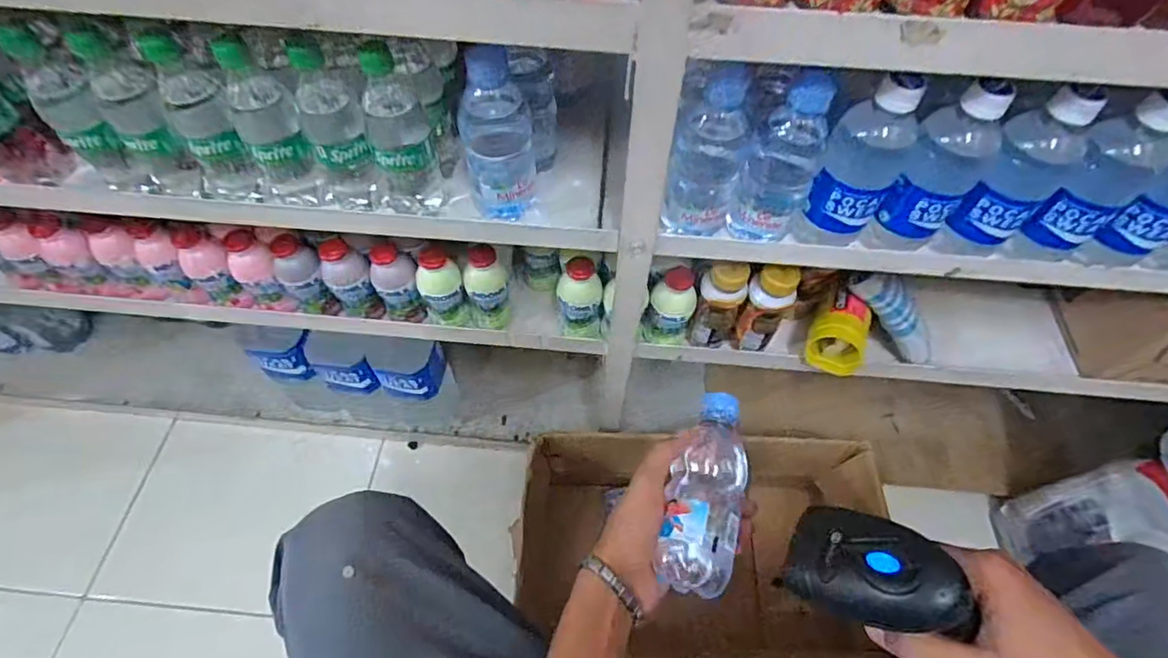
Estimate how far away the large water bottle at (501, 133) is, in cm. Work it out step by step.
Opposite edges: (486, 44), (505, 220)
Actual size ≈ 15.7 cm
Size in the image = sqrt((505 - 486)^2 + (220 - 44)^2) = 177 px
Focal length ≈ 560 px
Distance from the camera = focal length * actual size / size in the image = 560 * 15.7 / 177 = 49.7 cm
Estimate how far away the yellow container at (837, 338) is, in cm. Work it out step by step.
Opposite edges: (838, 289), (837, 376)
Actual size ≈ 10.3 cm
Size in the image = sqrt((838 - 837)^2 + (376 - 289)^2) = 87 px
Distance from the camera = focal length * actual size / size in the image = 560 * 10.3 / 87 = 66.3 cm
